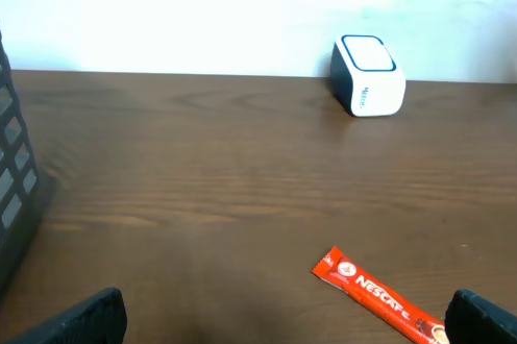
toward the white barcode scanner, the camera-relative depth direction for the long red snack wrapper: farther
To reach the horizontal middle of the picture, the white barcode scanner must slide left.
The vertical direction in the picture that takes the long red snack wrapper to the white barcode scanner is up.
